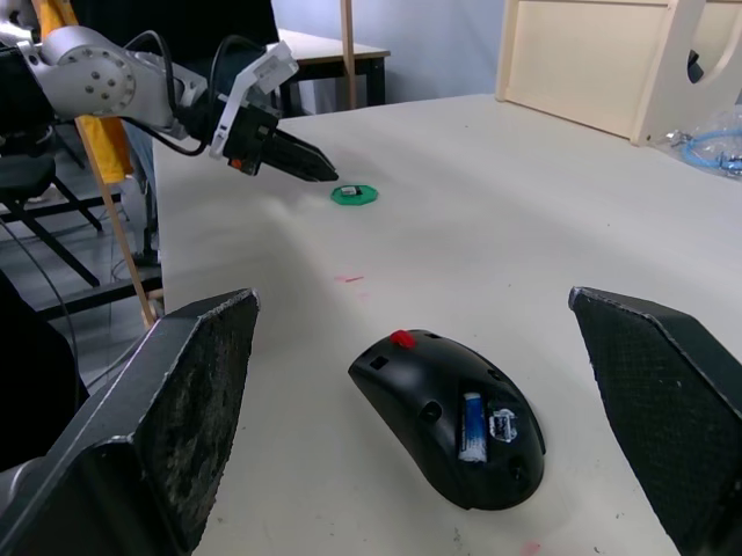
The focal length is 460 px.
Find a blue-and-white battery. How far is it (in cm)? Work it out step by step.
Location: (472, 424)
Opposite edges: (473, 393), (473, 461)
Size in the image = 461 - 393 = 68 px
Real size ≈ 3.0 cm
Depth = focal length · real size / size in the image = 460 · 3.0 / 68 = 20.3 cm
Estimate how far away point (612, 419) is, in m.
0.09
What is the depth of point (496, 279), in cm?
33.7
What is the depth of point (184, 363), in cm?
6.6
